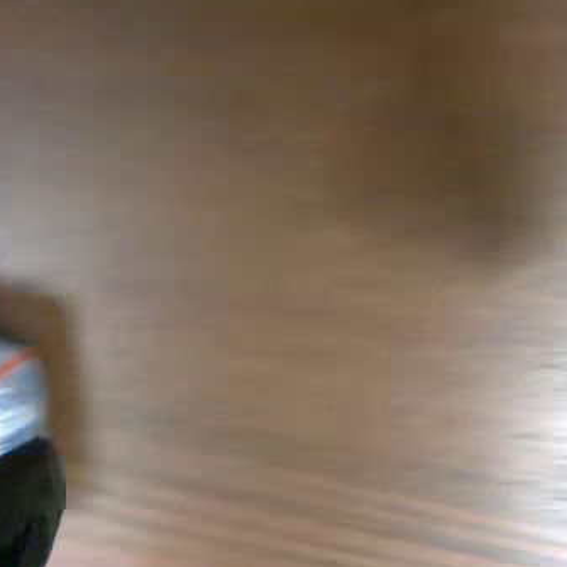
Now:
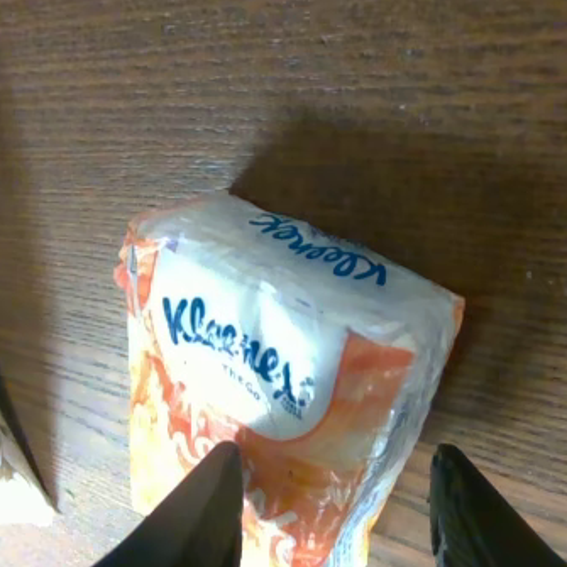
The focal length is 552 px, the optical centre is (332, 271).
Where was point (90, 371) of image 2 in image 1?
out of view
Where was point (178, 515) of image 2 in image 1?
on the gripper
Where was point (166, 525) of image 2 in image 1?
on the gripper
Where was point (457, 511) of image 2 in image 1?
on the gripper
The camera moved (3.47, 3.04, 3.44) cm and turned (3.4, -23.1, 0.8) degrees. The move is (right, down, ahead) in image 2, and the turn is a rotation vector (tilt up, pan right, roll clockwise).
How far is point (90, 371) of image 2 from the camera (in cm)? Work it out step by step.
Match in image 1: out of view, so can't triangulate
Depth by eye ≈ 15.8 cm
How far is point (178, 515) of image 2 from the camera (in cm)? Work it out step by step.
Match in image 1: it moves with the camera, so can't triangulate
Depth by eye ≈ 6.8 cm
